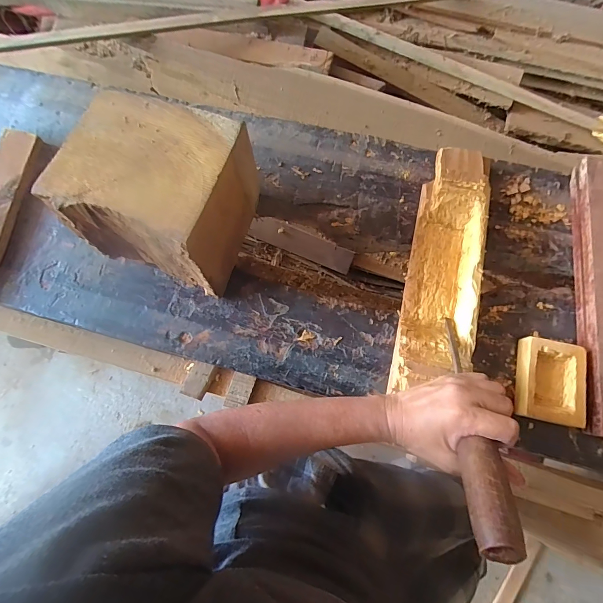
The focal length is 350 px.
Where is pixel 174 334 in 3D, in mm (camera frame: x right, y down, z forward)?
(-172, 45, 480)

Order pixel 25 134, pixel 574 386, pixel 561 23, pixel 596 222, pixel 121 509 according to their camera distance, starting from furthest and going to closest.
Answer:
pixel 561 23
pixel 25 134
pixel 596 222
pixel 574 386
pixel 121 509

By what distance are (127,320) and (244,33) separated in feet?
2.951

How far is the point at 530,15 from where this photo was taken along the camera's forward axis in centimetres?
102.7

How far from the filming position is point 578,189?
488mm

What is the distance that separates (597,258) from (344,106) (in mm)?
655

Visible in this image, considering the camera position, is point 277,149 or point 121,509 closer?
point 121,509

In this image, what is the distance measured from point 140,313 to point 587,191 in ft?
2.064

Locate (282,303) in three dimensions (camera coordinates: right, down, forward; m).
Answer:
(-0.026, 0.003, 0.482)

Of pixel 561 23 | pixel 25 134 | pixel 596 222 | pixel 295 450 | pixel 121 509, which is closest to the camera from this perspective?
pixel 121 509

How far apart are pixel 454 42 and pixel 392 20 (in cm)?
20.7

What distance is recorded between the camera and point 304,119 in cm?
89.6

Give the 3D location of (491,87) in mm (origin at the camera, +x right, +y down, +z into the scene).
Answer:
(566, -639, 1054)

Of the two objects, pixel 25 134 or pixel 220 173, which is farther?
pixel 25 134

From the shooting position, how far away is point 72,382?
1.180 meters

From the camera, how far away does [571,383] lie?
0.417 meters

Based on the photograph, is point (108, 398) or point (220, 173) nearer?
point (220, 173)

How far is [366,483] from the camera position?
0.493 m

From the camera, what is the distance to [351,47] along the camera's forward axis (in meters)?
1.052

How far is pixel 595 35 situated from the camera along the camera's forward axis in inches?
40.31

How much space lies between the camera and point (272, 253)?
98.9 centimetres

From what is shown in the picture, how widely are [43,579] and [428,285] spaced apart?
448 mm

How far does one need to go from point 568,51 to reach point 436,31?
1.284 ft
